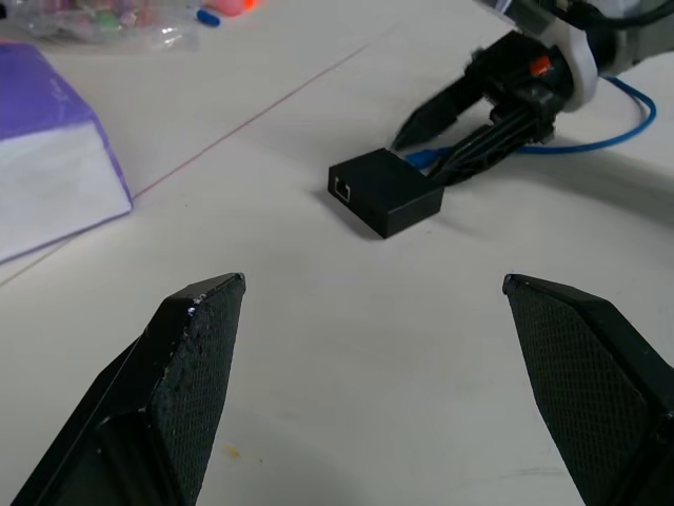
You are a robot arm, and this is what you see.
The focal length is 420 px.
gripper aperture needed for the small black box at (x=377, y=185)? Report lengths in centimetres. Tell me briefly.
For the small black box at (x=377, y=185), the width is 5.7 cm.
